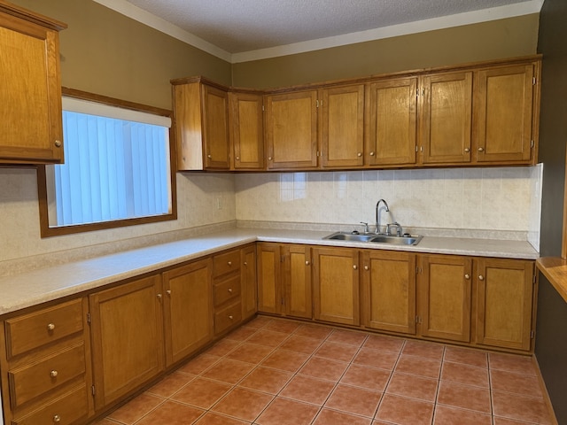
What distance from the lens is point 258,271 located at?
382cm

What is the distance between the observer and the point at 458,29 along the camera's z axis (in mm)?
3393

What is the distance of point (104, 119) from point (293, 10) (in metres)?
1.75

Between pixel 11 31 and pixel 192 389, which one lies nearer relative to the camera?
pixel 11 31

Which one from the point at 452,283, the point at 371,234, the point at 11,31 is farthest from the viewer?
the point at 371,234

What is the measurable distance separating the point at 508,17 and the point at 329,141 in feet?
5.80

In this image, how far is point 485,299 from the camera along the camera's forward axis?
300 cm

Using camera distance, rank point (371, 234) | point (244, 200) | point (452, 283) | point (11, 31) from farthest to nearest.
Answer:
point (244, 200)
point (371, 234)
point (452, 283)
point (11, 31)

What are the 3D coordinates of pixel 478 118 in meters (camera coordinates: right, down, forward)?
(1.54, -0.75, 3.09)

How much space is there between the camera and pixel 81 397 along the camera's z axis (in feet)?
6.95

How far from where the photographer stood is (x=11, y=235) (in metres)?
2.31

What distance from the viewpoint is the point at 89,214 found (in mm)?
2814

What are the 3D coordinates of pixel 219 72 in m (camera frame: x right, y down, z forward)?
(-0.68, -1.50, 4.16)

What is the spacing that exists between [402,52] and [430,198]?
137 centimetres

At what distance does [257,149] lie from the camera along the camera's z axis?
387 cm

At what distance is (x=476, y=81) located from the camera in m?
3.08

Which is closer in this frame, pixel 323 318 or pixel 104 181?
pixel 104 181

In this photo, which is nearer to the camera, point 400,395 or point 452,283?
point 400,395

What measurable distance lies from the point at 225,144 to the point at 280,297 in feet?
5.13

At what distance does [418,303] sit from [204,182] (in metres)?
2.29

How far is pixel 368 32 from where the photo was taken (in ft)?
12.2

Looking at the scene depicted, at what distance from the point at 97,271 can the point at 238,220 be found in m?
2.23

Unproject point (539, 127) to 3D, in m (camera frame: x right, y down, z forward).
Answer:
(1.90, -0.63, 2.91)
